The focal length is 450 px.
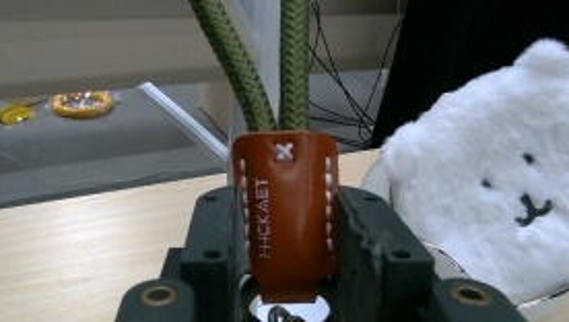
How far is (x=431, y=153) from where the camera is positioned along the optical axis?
9.60 inches

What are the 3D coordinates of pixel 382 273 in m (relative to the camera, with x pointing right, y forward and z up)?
(0.017, 0.077, -0.019)

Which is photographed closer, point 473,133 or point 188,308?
point 188,308

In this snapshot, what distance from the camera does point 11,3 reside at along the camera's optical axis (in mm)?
1209

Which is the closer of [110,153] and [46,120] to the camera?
[110,153]

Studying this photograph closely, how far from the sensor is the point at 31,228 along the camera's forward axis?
0.35 metres

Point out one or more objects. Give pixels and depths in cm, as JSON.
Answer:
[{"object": "fluffy bear", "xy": [526, 170], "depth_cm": 25.8}]

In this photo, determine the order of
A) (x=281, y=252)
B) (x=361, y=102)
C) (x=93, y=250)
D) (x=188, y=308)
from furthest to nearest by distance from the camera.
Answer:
(x=361, y=102) → (x=93, y=250) → (x=281, y=252) → (x=188, y=308)

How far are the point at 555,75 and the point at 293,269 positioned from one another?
22.4 centimetres

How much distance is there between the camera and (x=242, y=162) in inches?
3.97

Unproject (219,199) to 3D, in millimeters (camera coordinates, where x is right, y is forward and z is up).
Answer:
(-15, 100, -9)

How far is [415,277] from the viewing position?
0.08 metres

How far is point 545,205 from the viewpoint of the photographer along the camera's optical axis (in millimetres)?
259

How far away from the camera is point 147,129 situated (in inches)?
76.26

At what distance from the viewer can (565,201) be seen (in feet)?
0.84

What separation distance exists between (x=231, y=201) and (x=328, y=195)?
22 mm

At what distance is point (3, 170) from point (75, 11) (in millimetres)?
645

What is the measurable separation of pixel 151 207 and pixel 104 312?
0.412ft
